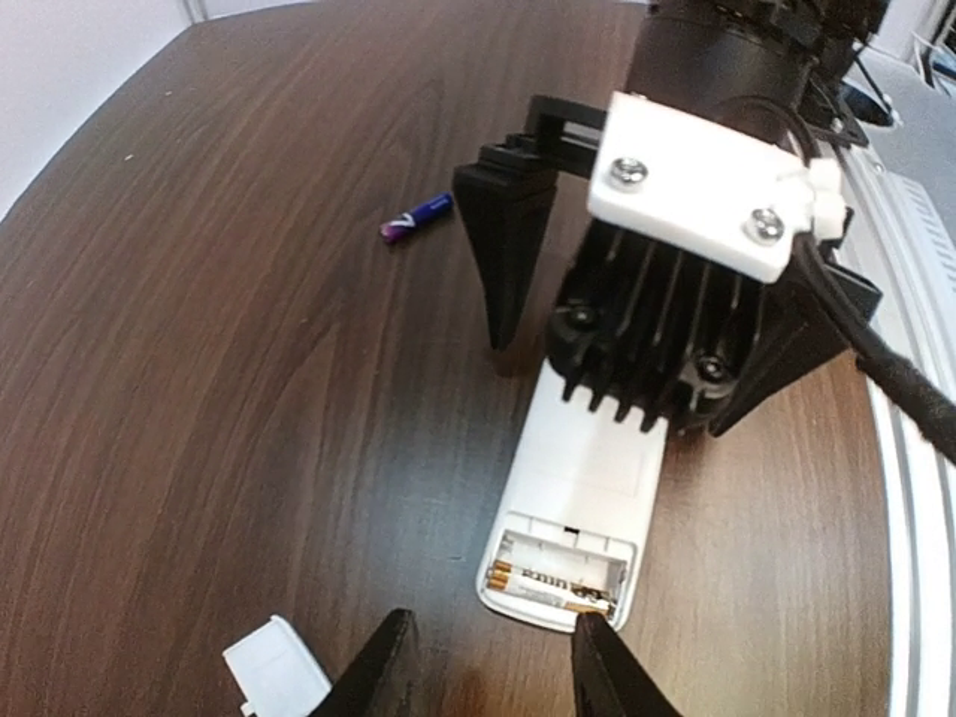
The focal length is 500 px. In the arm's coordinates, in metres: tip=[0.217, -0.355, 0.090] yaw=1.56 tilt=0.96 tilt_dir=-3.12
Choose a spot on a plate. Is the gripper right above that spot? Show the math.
Plate: at (702, 187)
Going straight down, the gripper lands at: (505, 636)
Offset right in the image ≈ 0.038 m
Offset up in the image ≈ 0.067 m
Image right, in the arm's axes = (cos(yaw), sin(yaw)) = (cos(1.56), sin(1.56)) = (0.011, 1.000)
Image up, in the arm's axes = (-sin(yaw), cos(yaw)) = (-1.000, 0.011)
Move = offset right * image right + offset up * image up = 0.038 * (0.011, 1.000) + 0.067 * (-1.000, 0.011) = (-0.067, 0.039) m
New position = tip + move = (0.217, -0.355) + (-0.067, 0.039) = (0.150, -0.316) m
Length of the move = sqrt((-0.067)^2 + 0.039^2) = 0.078 m
Lined up (within 0.02 m)? 0.078 >= 0.02, so no
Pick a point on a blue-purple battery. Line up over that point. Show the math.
Blue-purple battery: at (416, 220)
Going straight down, the gripper lands at: (505, 636)
Offset right in the image ≈ -0.046 m
Offset up in the image ≈ 0.198 m
Image right, in the arm's axes = (cos(yaw), sin(yaw)) = (cos(1.56), sin(1.56)) = (0.011, 1.000)
Image up, in the arm's axes = (-sin(yaw), cos(yaw)) = (-1.000, 0.011)
Move = offset right * image right + offset up * image up = -0.046 * (0.011, 1.000) + 0.198 * (-1.000, 0.011) = (-0.199, -0.044) m
New position = tip + move = (0.217, -0.355) + (-0.199, -0.044) = (0.018, -0.399) m
Length of the move = sqrt((-0.199)^2 + (-0.044)^2) = 0.204 m
Lined up already (within 0.02 m)? 0.204 >= 0.02, so no
